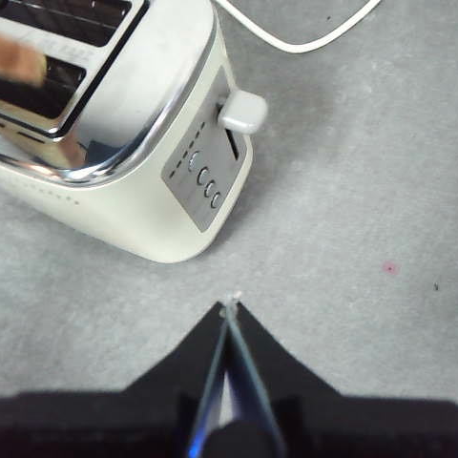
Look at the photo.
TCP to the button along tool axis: 0.183 metres
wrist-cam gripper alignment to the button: right 0.005 metres; up 0.040 metres
